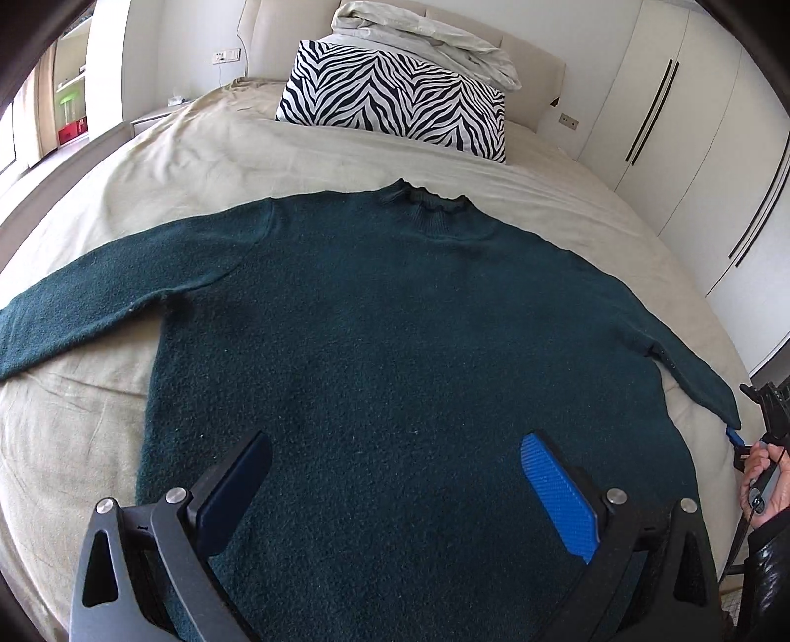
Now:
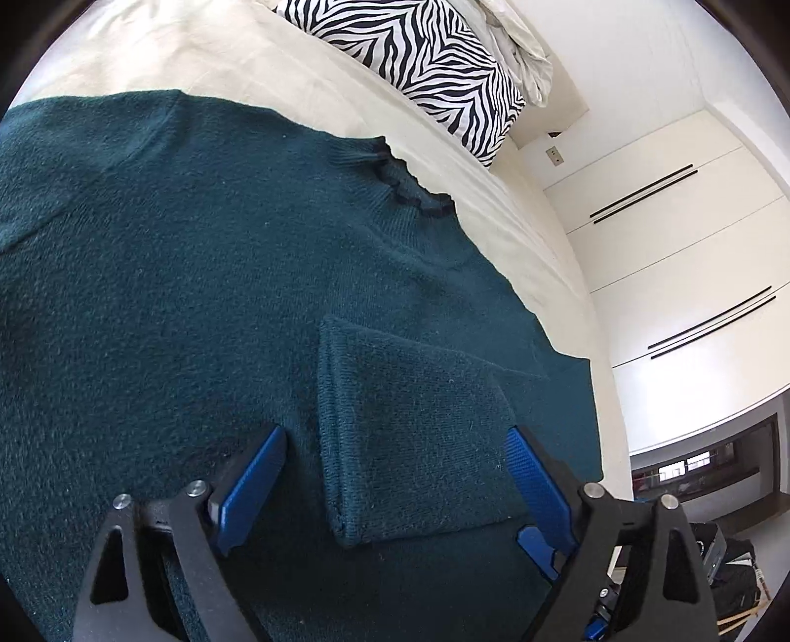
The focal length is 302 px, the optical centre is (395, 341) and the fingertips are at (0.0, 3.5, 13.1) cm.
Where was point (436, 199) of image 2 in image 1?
[456, 201]
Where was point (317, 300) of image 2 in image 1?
[396, 271]
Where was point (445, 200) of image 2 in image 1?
[463, 200]
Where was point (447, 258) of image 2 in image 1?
[477, 233]
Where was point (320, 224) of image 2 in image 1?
[385, 238]
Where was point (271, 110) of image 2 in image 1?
[328, 191]
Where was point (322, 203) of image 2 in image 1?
[382, 228]
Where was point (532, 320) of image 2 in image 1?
[567, 254]
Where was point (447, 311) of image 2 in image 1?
[487, 262]
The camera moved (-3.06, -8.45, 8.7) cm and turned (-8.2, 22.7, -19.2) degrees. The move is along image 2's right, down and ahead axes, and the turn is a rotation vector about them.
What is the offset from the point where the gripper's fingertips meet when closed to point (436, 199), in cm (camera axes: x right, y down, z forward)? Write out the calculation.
Match in image 1: (456, 201)
Lens distortion: too large to triangulate
Depth by eye ≈ 24.0 cm
Right of the camera ≈ 3.6 cm
Down from the camera ≈ -12.3 cm
From the fingertips = (right, down, depth) - fingertips = (3.6, -12.3, 24.0) - (0.0, 3.5, 13.1) = (3.6, -15.8, 10.9) cm
If I closed now, would that point be between the fingertips? no
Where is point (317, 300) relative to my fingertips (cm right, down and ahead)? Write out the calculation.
Match in image 1: (396, 271)
Lens distortion: small
Corrected for the turn = (396, 271) rotated by (8.2, -22.7, 19.2) degrees = (304, 201)
Disparity in y = 201 - 300 = -99 px
Pixels from centre = 201 - 341 = -140 px
Depth = (focal length × move down - pixels from centre × move ahead) / disparity = (302 × (-8.45) - (-140) × 8.7) / (-99) = (-2551.9 - (-1218)) / (-99) = -1333.9 / (-99) = 13.5 cm
Right of the camera ≈ -3.6 cm
Down from the camera ≈ -1.9 cm
From the fingertips = (right, down, depth) - fingertips = (-3.6, -1.9, 13.5) - (0.0, 3.5, 13.1) = (-3.6, -5.4, 0.4) cm
If I closed now, would that point be between the fingertips? no
